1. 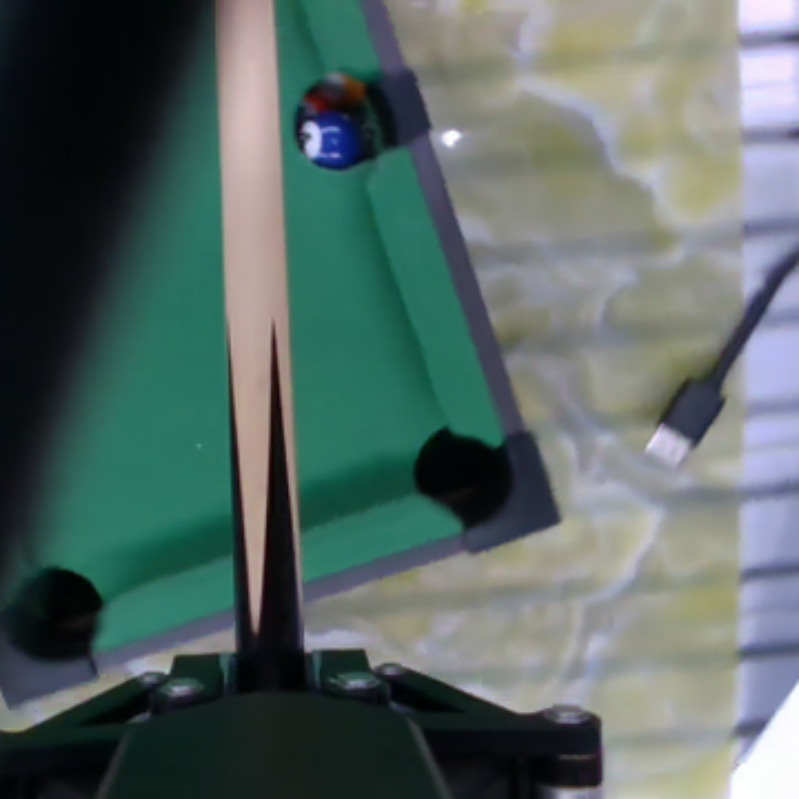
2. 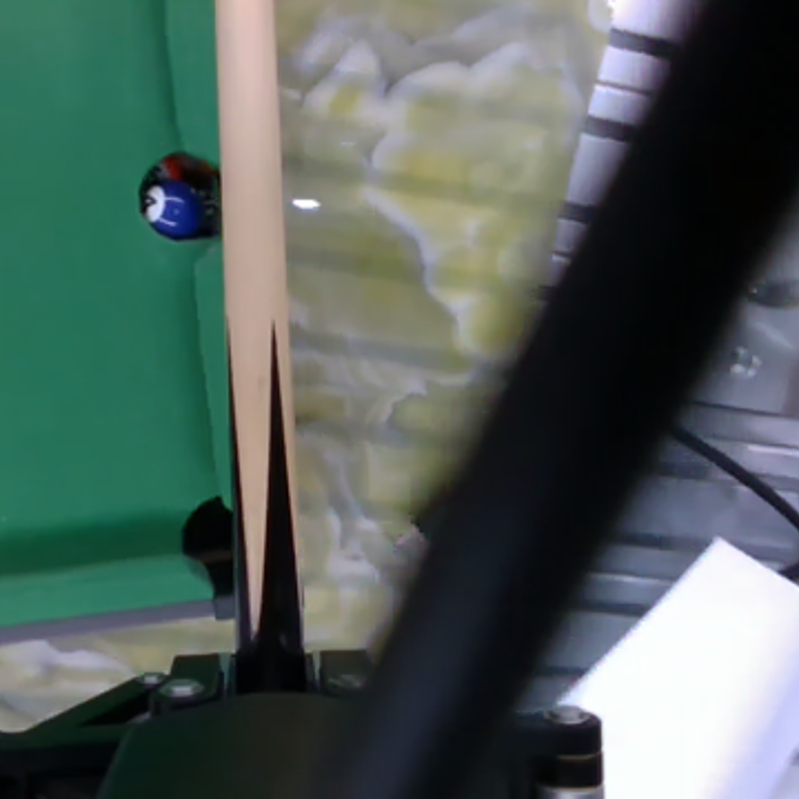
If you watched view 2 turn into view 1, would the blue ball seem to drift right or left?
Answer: Right
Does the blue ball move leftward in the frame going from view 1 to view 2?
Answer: Yes
